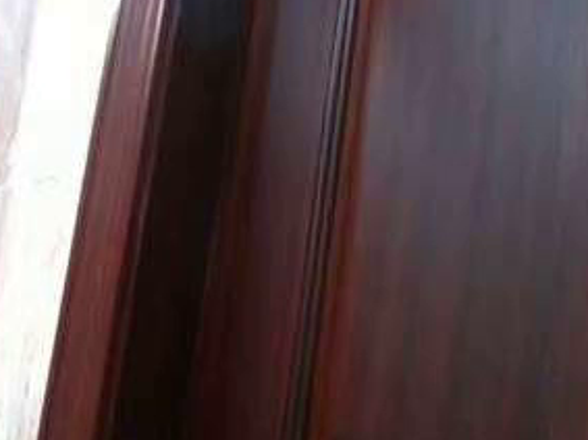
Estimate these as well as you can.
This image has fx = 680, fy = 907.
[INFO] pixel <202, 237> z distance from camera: 69 centimetres
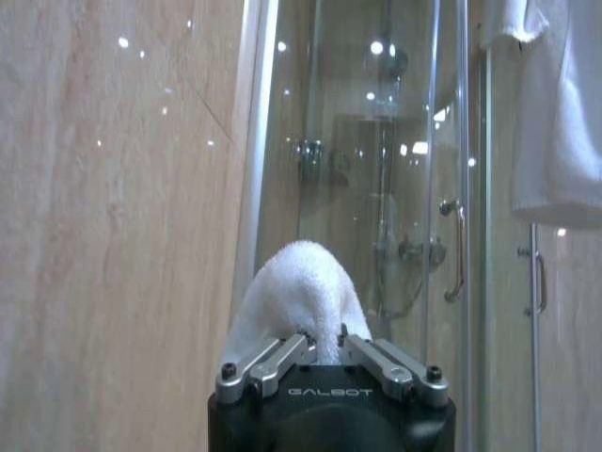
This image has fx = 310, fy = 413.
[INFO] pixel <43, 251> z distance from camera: 23 centimetres
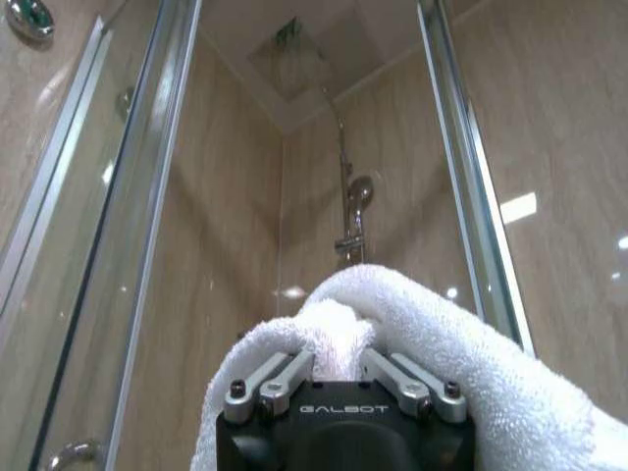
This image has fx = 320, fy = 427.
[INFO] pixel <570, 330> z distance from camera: 81 centimetres
